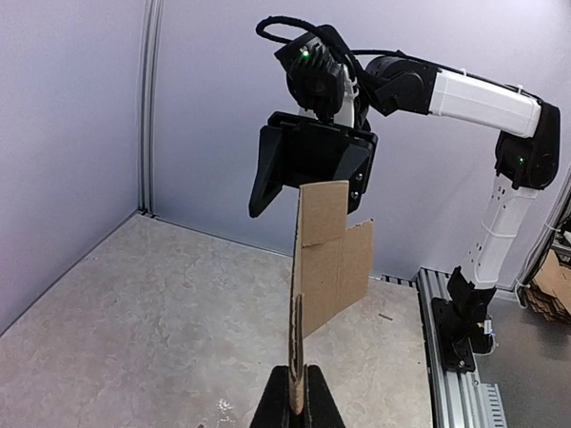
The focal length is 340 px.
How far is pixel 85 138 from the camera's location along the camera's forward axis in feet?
1.873

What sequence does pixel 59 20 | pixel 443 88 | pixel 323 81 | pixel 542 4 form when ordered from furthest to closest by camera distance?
pixel 542 4 > pixel 59 20 > pixel 443 88 > pixel 323 81

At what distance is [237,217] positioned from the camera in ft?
2.711

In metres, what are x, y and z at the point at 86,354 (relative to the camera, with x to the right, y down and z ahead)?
(-0.311, 0.218, 0.429)

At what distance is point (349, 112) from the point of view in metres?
0.278

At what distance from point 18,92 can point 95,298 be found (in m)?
0.378

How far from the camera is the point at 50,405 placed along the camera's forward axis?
1.100 feet

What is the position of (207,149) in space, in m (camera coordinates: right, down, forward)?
(-0.182, -0.150, 0.764)

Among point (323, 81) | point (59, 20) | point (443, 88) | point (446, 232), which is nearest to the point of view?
point (323, 81)

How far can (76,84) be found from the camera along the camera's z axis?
501mm

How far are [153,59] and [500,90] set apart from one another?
27.44 inches

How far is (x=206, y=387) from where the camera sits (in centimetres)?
43.6

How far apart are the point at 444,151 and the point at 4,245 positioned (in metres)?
0.859

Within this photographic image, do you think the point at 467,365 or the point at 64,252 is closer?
the point at 467,365

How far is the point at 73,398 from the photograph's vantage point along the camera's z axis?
35.9 cm

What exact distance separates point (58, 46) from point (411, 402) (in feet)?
2.706

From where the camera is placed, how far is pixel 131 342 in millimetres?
474

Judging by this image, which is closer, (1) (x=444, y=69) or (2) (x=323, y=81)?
(2) (x=323, y=81)

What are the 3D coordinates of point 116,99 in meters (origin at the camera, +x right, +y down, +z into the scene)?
(-0.364, -0.245, 0.633)

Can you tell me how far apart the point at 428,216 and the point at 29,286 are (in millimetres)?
849

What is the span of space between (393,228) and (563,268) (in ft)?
2.164

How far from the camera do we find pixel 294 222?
798 millimetres

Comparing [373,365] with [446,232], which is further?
[446,232]
